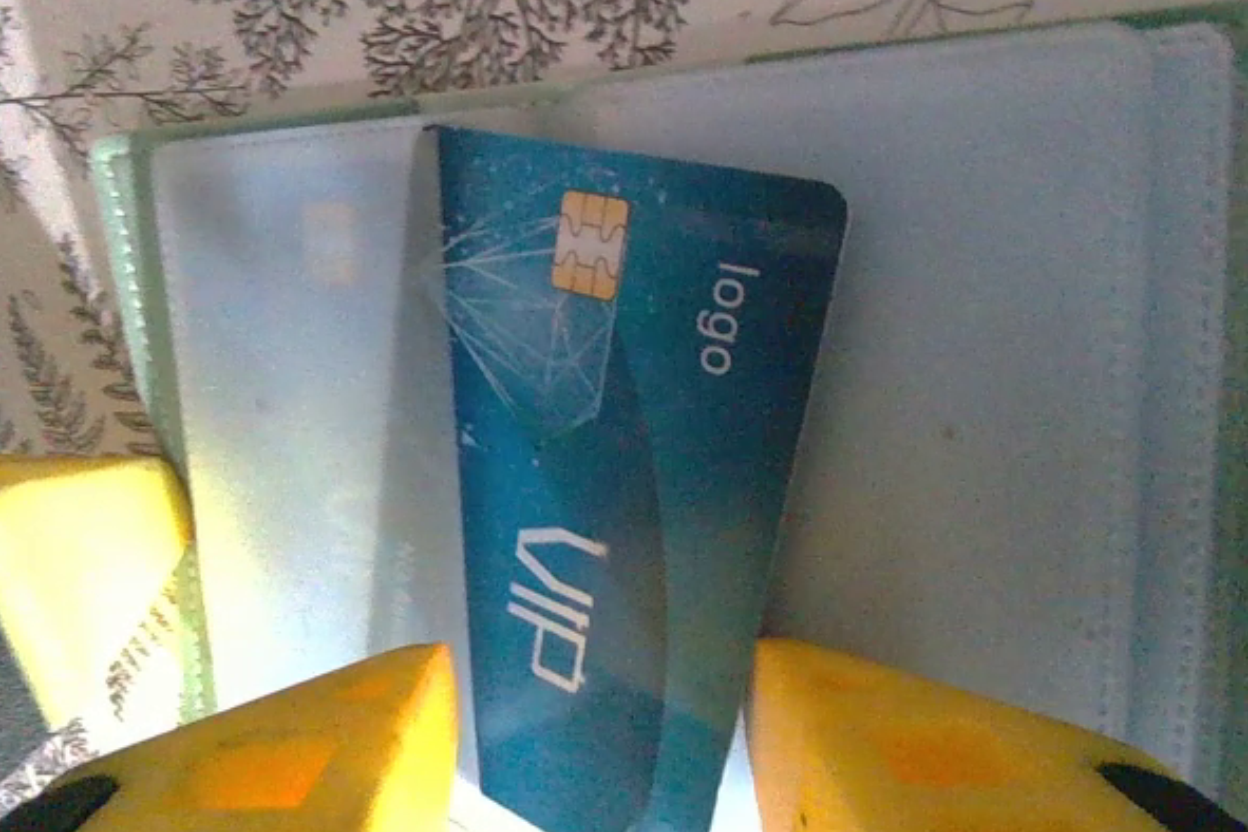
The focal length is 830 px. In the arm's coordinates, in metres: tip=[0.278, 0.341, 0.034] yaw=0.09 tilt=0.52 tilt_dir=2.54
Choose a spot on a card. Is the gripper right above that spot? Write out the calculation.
Card: pixel (628, 497)
Going straight down, the gripper lands at: (624, 657)
Gap right in the image ≈ 0.001 m
Gap up in the image ≈ 0.020 m
Image right, in the arm's axes = (cos(yaw), sin(yaw)) = (cos(0.09), sin(0.09)) = (0.996, 0.090)
Image up, in the arm's axes = (-sin(yaw), cos(yaw)) = (-0.090, 0.996)
Move = gap right · image right + gap up · image up = 0.001 · (0.996, 0.090) + 0.020 · (-0.090, 0.996) = (-0.001, 0.020) m
New position = tip + move = (0.278, 0.341) + (-0.001, 0.020) = (0.277, 0.361) m
Distance to move = √((-0.001)² + 0.020²) = 0.02002 m
Lined up (within 0.02 m)? 0.02002 ≥ 0.02, so no
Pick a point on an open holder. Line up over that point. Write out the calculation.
Open holder: pixel (1008, 391)
Going straight down, the gripper lands at: (624, 657)
Gap right in the image ≈ 0.041 m
Gap up in the image ≈ 0.032 m
Image right, in the arm's axes = (cos(yaw), sin(yaw)) = (cos(0.09), sin(0.09)) = (0.996, 0.090)
Image up, in the arm's axes = (-sin(yaw), cos(yaw)) = (-0.090, 0.996)
Move = gap right · image right + gap up · image up = 0.041 · (0.996, 0.090) + 0.032 · (-0.090, 0.996) = (0.038, 0.036) m
New position = tip + move = (0.278, 0.341) + (0.038, 0.036) = (0.316, 0.377) m
Distance to move = √(0.038² + 0.036²) = 0.052 m
Lined up already (within 0.02 m)? 0.052 ≥ 0.02, so no
